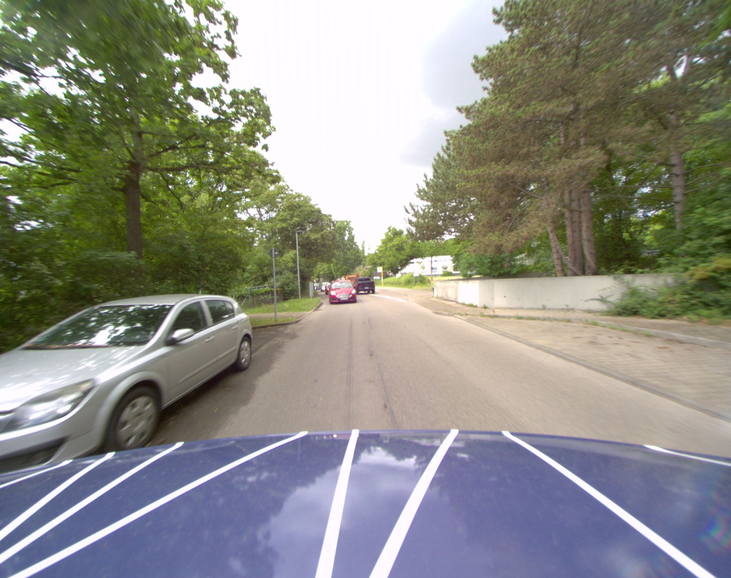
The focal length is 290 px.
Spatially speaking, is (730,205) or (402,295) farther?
(402,295)

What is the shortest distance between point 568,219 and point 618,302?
10.6 feet

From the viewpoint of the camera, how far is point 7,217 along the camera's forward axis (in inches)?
161

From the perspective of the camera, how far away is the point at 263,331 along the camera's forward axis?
32.8 feet

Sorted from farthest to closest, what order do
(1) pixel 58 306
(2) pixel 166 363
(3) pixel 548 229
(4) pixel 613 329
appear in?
(3) pixel 548 229 → (4) pixel 613 329 → (1) pixel 58 306 → (2) pixel 166 363

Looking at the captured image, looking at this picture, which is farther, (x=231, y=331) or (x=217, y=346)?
(x=231, y=331)

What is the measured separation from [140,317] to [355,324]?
7.81 metres

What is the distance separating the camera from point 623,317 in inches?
327

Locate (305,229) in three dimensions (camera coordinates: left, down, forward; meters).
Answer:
(5.88, -5.76, 28.19)

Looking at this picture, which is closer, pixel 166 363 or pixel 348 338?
pixel 166 363

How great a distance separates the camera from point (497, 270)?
2165cm

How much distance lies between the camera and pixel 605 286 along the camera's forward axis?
29.9 feet

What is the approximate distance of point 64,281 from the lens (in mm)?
4898

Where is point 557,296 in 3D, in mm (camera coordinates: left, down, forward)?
(-6401, 247, 10016)

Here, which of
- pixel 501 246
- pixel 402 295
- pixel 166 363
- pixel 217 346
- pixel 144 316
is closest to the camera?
pixel 166 363

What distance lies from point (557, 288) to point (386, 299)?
44.6ft

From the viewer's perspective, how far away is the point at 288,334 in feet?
31.5

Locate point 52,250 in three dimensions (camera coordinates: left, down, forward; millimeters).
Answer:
(5321, -650, 4796)

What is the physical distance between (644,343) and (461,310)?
6332mm

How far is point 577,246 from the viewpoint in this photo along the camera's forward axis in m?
10.5

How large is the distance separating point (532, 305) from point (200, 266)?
11871mm

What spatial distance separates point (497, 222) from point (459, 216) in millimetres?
18052

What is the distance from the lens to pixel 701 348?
5.46 m
